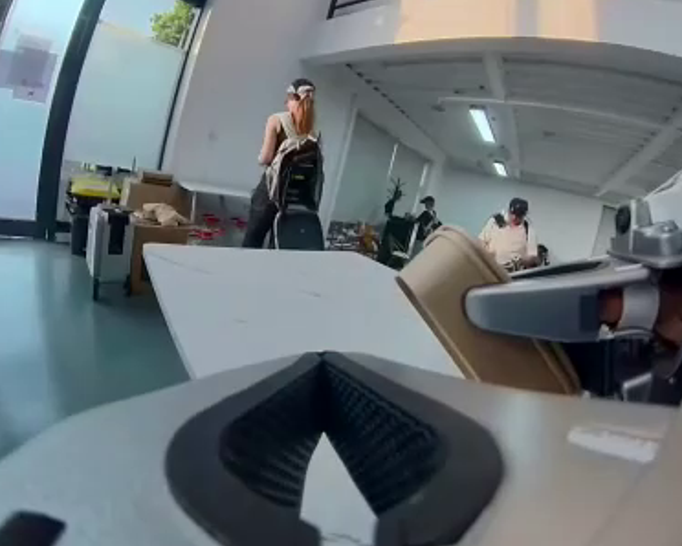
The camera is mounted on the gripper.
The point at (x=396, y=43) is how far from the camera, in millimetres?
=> Approximately 1832 millimetres
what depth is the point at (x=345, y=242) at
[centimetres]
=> Approximately 407.6 centimetres
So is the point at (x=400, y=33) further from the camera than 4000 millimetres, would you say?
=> No
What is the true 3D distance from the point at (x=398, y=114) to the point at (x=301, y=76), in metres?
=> Approximately 2.086 metres
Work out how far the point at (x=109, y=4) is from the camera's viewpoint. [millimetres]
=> Approximately 1121 millimetres
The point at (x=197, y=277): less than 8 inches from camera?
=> No
